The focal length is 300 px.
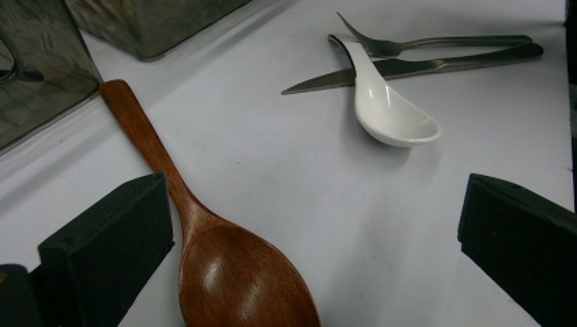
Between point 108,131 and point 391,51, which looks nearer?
point 108,131

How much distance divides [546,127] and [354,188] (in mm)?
150

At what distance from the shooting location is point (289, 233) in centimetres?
13.5

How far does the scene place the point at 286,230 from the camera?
0.446ft

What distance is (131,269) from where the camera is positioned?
67 millimetres

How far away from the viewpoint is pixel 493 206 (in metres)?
0.072

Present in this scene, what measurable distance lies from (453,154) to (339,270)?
103mm

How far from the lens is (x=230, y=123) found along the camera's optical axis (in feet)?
0.569

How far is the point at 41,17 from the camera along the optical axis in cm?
13.4

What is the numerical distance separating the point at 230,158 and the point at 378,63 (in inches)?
5.37

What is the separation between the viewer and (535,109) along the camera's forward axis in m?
0.207

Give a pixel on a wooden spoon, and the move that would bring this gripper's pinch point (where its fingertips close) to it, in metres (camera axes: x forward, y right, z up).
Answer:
(225, 266), offset (-0.002, -0.033, -0.031)

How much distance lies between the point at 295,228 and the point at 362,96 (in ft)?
0.304

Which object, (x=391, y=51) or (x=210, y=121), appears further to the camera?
(x=391, y=51)

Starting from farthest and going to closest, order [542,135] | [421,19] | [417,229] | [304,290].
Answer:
[421,19], [542,135], [417,229], [304,290]

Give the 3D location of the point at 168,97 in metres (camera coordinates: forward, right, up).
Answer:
(0.182, -0.075, 0.041)

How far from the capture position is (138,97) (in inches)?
7.08

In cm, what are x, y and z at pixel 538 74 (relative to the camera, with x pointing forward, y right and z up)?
(23.5, 20.0, 7.2)
